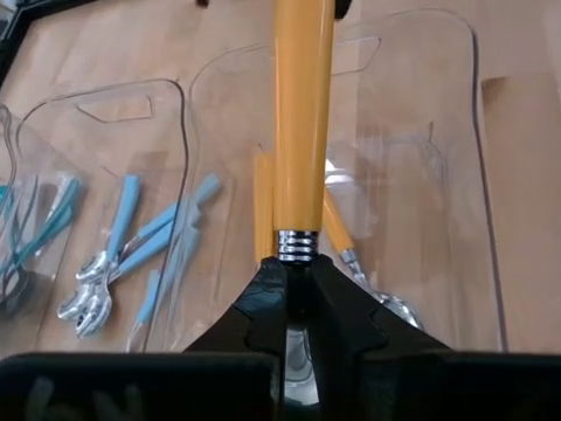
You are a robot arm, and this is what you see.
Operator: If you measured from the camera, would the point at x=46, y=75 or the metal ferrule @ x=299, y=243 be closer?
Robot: metal ferrule @ x=299, y=243
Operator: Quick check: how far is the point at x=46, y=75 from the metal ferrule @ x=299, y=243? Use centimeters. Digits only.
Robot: 58.0
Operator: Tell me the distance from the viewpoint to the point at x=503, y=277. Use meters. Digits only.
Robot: 0.249
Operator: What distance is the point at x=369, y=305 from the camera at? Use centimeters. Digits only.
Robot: 7.6
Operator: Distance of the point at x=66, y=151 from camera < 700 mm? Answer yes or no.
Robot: Yes.
